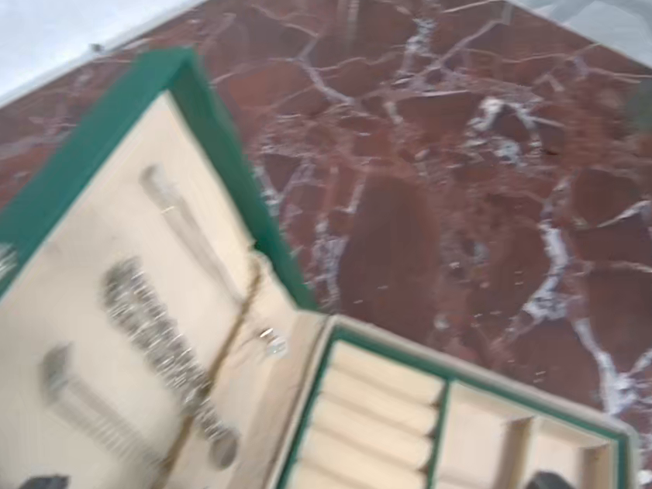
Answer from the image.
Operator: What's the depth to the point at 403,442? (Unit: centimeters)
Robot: That's 27.7 centimeters.
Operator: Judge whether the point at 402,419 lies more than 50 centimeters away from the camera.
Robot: No
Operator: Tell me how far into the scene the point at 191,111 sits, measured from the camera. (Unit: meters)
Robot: 0.206 meters or so.
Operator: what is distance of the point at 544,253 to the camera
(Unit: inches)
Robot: I'd say 16.7 inches.
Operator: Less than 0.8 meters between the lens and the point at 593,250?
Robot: Yes
